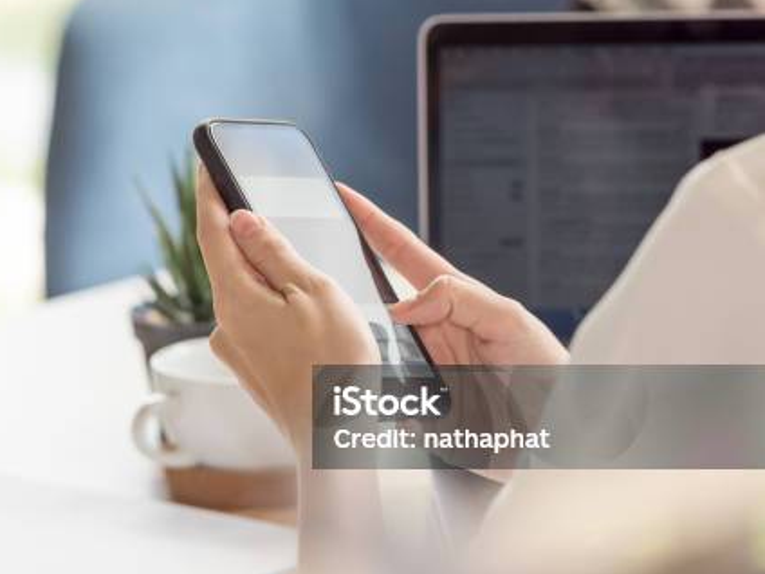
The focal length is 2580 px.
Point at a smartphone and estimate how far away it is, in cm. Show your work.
Location: (305, 217)
Opposite edges: (222, 120), (437, 374)
Span in pixels = sqrt((437 - 222)^2 + (374 - 120)^2) = 333 px
Actual span ≈ 14.8 cm
Distance from the camera = focal length * actual span / span in pixels = 2580 * 14.8 / 333 = 114.7 cm
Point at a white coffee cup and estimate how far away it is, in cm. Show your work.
Location: (204, 416)
Opposite edges: (152, 381), (289, 466)
Span in pixels = sqrt((289 - 152)^2 + (466 - 381)^2) = 161 px
Actual span ≈ 8.1 cm
Distance from the camera = focal length * actual span / span in pixels = 2580 * 8.1 / 161 = 129.8 cm
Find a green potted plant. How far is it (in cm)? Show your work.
Location: (177, 273)
Opposite edges: (170, 343), (186, 157)
Span in pixels = sqrt((186 - 170)^2 + (343 - 157)^2) = 187 px
Actual span ≈ 10.5 cm
Distance from the camera = focal length * actual span / span in pixels = 2580 * 10.5 / 187 = 144.9 cm
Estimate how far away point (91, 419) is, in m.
1.46
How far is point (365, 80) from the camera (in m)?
2.21
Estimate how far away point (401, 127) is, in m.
2.19
